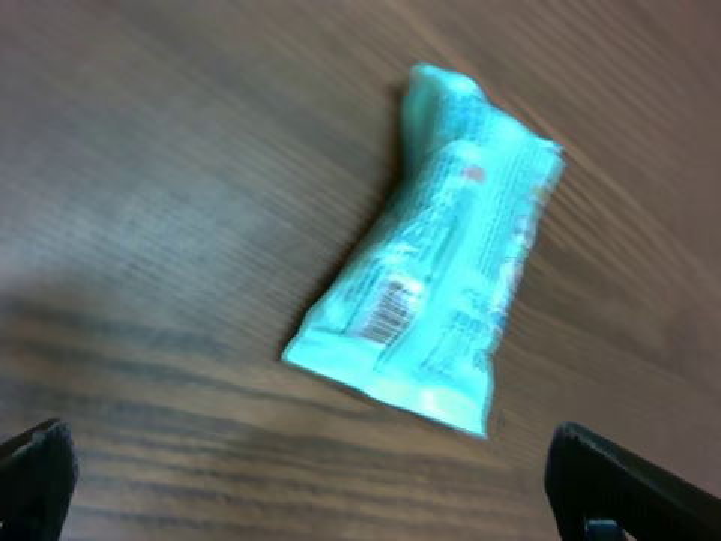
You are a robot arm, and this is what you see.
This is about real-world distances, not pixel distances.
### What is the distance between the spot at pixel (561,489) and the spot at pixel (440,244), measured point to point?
96 millimeters

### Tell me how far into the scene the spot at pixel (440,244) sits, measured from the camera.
176 millimeters

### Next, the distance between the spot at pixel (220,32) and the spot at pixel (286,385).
128 millimeters

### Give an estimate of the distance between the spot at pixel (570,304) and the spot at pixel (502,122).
110 millimeters

